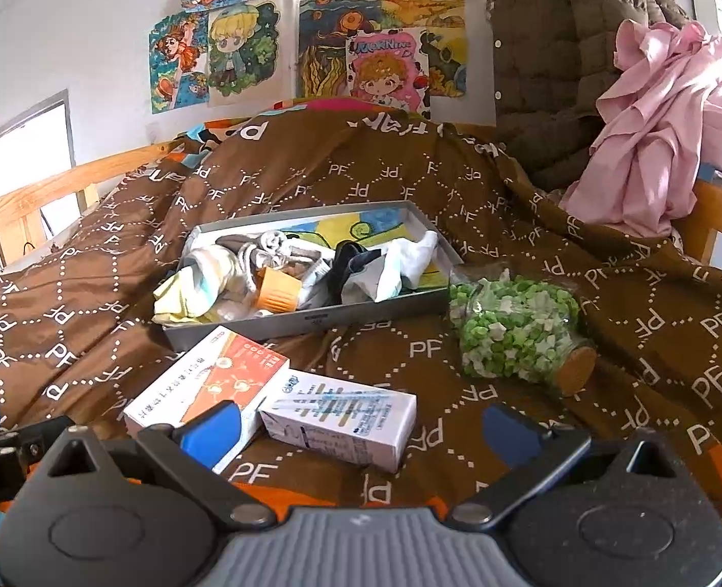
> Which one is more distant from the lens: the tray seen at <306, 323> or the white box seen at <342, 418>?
The tray
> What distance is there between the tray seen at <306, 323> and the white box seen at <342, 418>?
Approximately 144 millimeters
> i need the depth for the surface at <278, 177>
Approximately 662 millimeters
